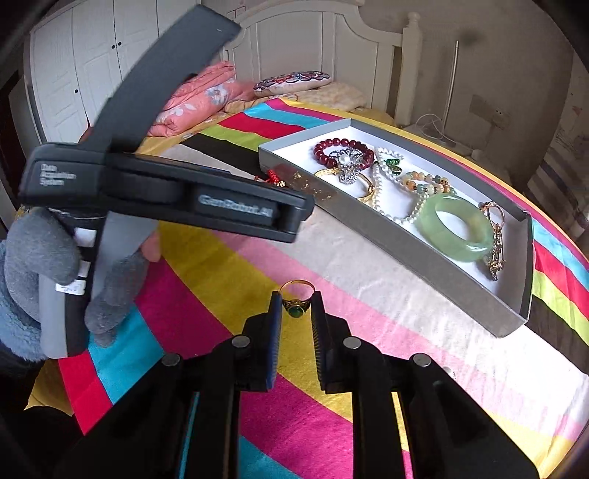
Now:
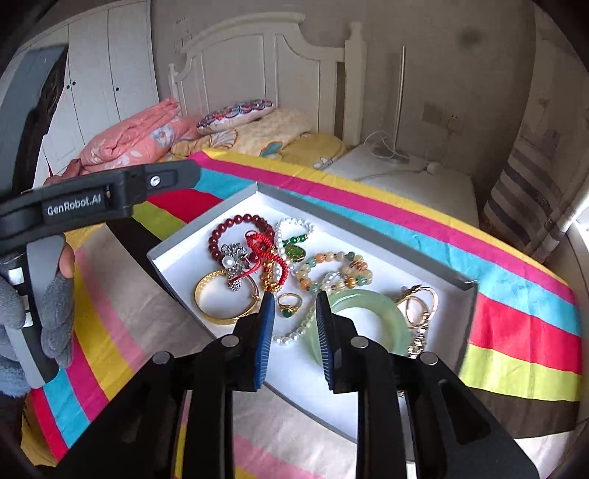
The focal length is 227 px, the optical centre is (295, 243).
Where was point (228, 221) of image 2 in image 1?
[328, 141]
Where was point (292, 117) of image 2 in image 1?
[348, 91]
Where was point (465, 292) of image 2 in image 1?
[521, 223]
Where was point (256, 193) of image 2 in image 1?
[349, 127]
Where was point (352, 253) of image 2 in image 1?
[438, 176]
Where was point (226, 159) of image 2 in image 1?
[304, 107]
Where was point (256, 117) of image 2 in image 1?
[314, 86]
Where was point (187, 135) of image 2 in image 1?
[241, 96]
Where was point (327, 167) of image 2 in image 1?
hidden
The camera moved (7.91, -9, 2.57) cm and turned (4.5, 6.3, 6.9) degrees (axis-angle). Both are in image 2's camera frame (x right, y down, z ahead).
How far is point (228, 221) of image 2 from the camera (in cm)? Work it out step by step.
In image 1: (328, 141)
Lens distortion: too large to triangulate
Depth by eye: about 26.5 cm
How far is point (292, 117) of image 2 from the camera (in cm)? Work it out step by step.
In image 1: (348, 91)
Lens distortion: too large to triangulate
Depth by eye: about 91.0 cm
